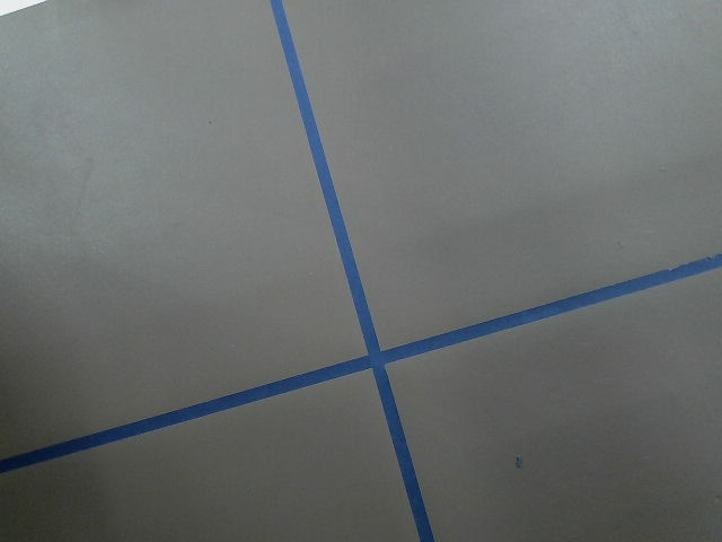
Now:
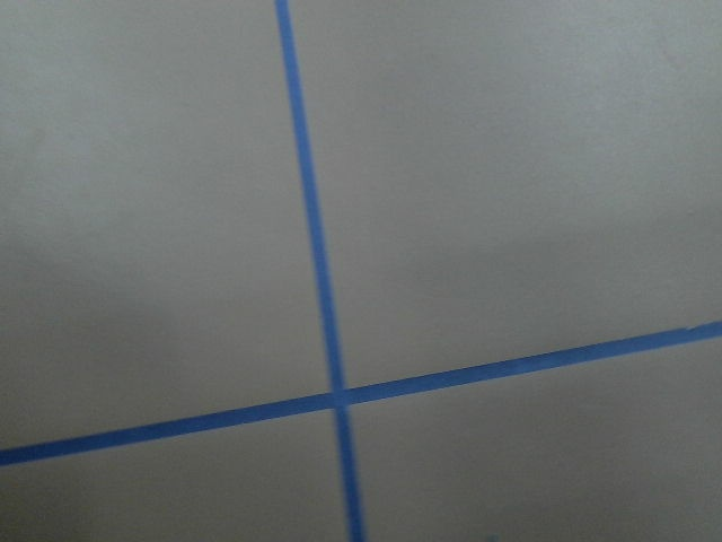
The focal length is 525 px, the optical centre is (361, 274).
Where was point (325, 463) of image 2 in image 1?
[370, 414]
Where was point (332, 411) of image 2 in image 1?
[371, 371]
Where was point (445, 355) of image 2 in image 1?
[461, 314]
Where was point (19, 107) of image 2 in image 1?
[69, 141]
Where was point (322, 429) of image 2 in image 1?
[364, 387]
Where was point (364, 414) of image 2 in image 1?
[399, 371]
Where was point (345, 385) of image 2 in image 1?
[380, 348]
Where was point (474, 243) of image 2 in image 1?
[476, 216]
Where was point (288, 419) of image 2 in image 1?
[334, 381]
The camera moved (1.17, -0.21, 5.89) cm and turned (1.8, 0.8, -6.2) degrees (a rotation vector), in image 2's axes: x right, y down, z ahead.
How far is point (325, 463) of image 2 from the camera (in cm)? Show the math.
Same point in image 1: (370, 414)
Lens distortion: small
Without the rotation = (370, 414) rotated by (-1.8, -0.8, 6.2) degrees = (347, 432)
Parallax in y = 432 - 463 = -31 px
Pixels from centre = 432 - 274 = 158 px
Depth = (focal length × move down - pixels from centre × move ahead) / parallax = (525 × (-0.21) - 158 × 5.89) / (-31) = (-110.25 - 930.62) / (-31) = -1040.87 / (-31) = 33.6 cm
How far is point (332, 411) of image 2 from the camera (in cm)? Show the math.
Same point in image 1: (371, 371)
Lens distortion: small
Without the rotation = (371, 371) rotated by (-1.8, -0.8, 6.2) degrees = (352, 388)
Parallax in y = 388 - 411 = -23 px
Pixels from centre = 388 - 274 = 114 px
Depth = (focal length × move down - pixels from centre × move ahead) / parallax = (525 × (-0.21) - 114 × 5.89) / (-23) = (-110.25 - 671.46) / (-23) = -781.71 / (-23) = 34.0 cm
